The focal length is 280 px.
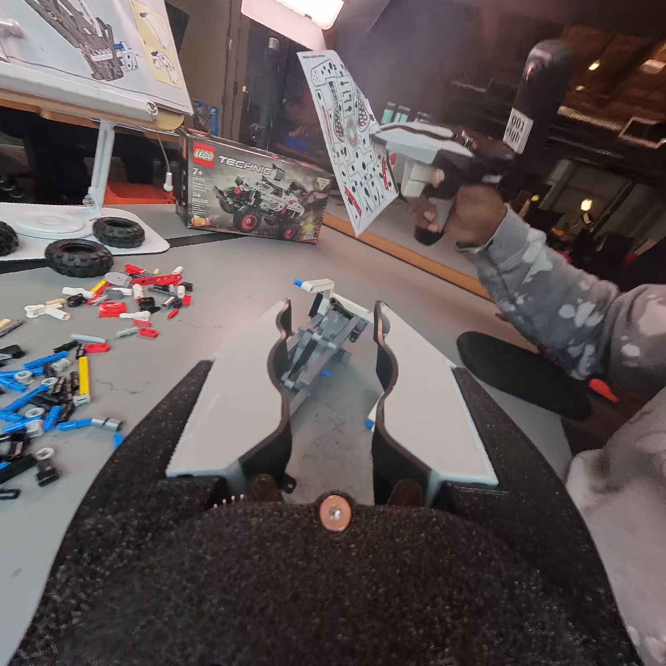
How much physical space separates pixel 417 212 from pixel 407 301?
196 millimetres

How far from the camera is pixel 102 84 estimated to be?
0.995ft

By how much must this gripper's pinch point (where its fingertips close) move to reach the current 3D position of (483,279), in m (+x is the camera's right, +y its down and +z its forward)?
(0.216, -0.062, 0.250)

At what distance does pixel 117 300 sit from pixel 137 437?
29.0 cm

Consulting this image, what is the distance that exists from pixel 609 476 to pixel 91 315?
49.7 cm

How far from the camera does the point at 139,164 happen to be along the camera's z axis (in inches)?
75.34

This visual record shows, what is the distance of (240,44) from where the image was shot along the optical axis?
137.90 inches

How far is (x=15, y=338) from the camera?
8.67 inches

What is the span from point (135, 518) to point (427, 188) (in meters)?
0.357

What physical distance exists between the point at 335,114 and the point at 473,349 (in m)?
0.338

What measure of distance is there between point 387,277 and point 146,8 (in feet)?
1.671

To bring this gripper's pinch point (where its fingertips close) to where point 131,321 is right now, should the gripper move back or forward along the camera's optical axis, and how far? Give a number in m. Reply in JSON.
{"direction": "forward", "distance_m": 0.120}

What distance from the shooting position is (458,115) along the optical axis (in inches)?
152.37

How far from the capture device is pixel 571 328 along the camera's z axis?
38.7cm

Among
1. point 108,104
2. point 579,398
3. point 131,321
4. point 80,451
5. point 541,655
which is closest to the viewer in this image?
point 541,655

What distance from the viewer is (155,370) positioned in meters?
0.235

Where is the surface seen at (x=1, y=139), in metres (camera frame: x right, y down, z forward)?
(-2.346, -1.370, 1.976)

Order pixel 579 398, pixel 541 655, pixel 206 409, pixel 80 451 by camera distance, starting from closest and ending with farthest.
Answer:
pixel 541 655
pixel 206 409
pixel 80 451
pixel 579 398

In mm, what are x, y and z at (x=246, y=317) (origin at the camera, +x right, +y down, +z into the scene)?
(-103, -18, 334)

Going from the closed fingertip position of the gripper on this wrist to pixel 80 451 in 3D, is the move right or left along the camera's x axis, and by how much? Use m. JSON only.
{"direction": "left", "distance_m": 0.155}

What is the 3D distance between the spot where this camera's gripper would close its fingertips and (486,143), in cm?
29.9

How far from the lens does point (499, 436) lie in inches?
2.76

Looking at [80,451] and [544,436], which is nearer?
[80,451]

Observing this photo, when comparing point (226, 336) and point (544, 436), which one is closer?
point (226, 336)

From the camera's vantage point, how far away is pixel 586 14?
2.554 metres

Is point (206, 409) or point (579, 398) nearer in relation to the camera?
point (206, 409)

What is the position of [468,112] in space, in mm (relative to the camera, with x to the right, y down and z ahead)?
(1860, -3020, 3828)
